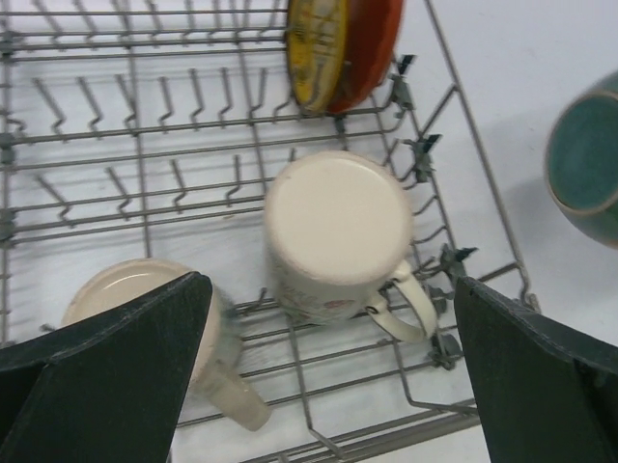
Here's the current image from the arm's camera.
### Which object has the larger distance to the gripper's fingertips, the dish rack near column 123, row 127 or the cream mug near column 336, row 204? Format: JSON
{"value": "dish rack"}

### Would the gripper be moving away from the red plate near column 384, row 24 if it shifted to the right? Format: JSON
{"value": false}

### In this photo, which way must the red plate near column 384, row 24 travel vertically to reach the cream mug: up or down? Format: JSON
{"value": "down"}

